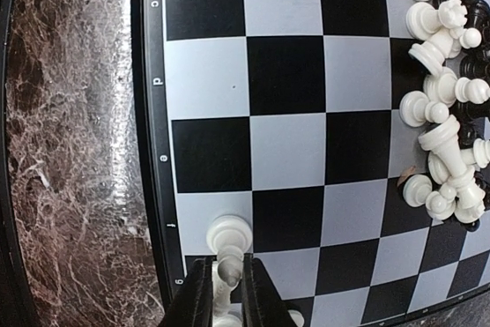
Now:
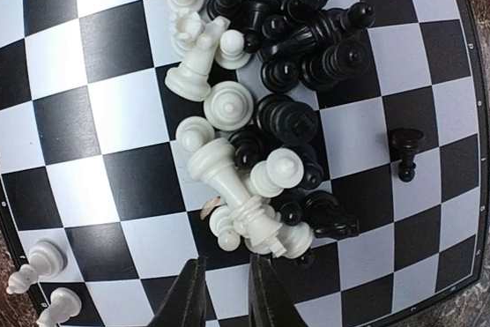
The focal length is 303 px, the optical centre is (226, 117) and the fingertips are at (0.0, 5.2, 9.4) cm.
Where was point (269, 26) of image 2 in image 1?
out of view
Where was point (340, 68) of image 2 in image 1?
out of view
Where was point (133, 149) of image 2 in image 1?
[355, 111]
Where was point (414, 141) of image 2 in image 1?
out of view
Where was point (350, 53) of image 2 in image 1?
out of view
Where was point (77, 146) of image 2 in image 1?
[297, 99]
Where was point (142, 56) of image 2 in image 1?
[376, 23]
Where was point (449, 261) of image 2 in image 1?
out of view
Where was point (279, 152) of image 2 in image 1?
out of view
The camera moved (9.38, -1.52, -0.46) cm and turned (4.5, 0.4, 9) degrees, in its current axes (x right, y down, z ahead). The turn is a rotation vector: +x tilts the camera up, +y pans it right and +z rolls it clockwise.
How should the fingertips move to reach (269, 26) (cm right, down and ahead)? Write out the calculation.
In image 1: out of view, so can't triangulate
Estimated depth ≈ 10.1 cm
Right of the camera ≈ 1.5 cm
Down from the camera ≈ -3.2 cm
Offset = (right, down, depth) - fingertips = (1.5, -3.2, 10.1) - (0.0, 5.2, 9.4) = (1.5, -8.4, 0.7) cm
Would the fingertips close on that exact spot? no
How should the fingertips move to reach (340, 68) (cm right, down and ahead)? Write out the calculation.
In image 1: out of view, so can't triangulate
Estimated depth ≈ 8.7 cm
Right of the camera ≈ 3.5 cm
Down from the camera ≈ -1.5 cm
Offset = (right, down, depth) - fingertips = (3.5, -1.5, 8.7) - (0.0, 5.2, 9.4) = (3.5, -6.7, -0.7) cm
Would the fingertips close on that exact spot? no
